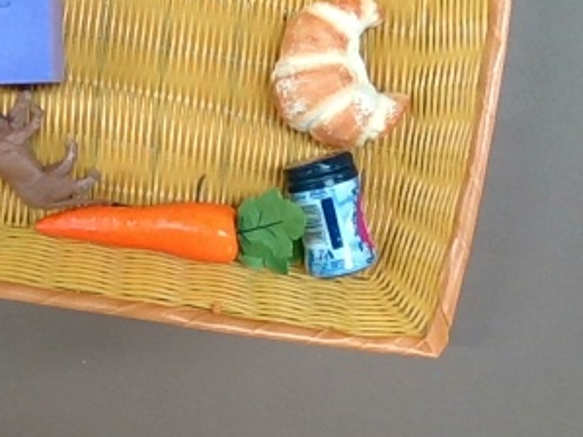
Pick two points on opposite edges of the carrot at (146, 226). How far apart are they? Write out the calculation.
True size ≈ 13.2 cm
Edges: (46, 217), (236, 234)
Apparent size = √((236 − 46)² + (234 − 217)²) = 191 px
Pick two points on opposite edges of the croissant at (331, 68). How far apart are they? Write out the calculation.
True size ≈ 9.4 cm
Edges: (310, 5), (357, 146)
Apparent size = √((357 − 310)² + (146 − 5)²) = 149 px
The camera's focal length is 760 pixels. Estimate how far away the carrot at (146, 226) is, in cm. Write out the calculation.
Distance = focal length × true size ÷ apparent size = 760 × 13.2 ÷ 191 = 52.5 cm
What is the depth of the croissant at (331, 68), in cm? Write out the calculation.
Distance = focal length × true size ÷ apparent size = 760 × 9.4 ÷ 149 = 47.9 cm
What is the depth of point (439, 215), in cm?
49.5
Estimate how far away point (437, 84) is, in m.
0.495
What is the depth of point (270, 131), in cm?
52.4
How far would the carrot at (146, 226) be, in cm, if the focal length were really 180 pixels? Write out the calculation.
Distance = focal length × true size ÷ apparent size = 180 × 13.2 ÷ 191 = 12.4 cm
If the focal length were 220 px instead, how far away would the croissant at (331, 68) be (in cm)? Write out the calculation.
Distance = focal length × true size ÷ apparent size = 220 × 9.4 ÷ 149 = 13.9 cm
